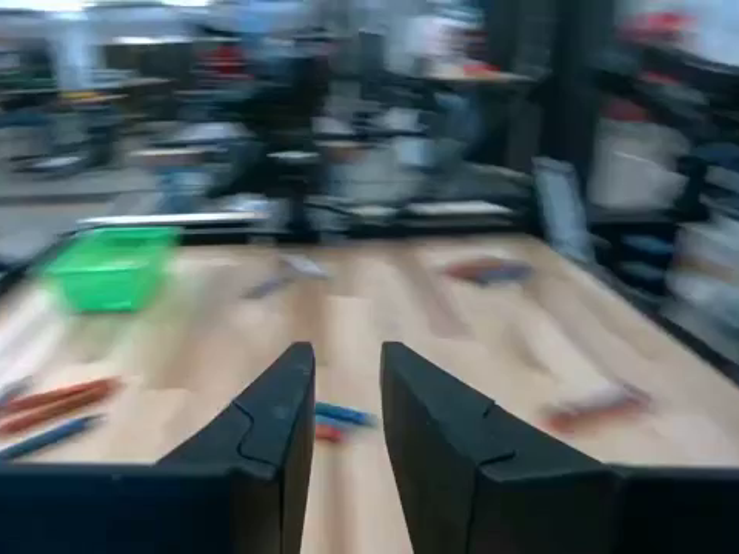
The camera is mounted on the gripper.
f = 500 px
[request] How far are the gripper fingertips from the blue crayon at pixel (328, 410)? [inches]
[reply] The Euclidean distance from the gripper fingertips to the blue crayon at pixel (328, 410) is 11.4 in.
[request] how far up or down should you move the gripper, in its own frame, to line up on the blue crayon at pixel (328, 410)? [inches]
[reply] In the gripper frame, the vertical correction needed to align with the blue crayon at pixel (328, 410) is 6.7 in down.
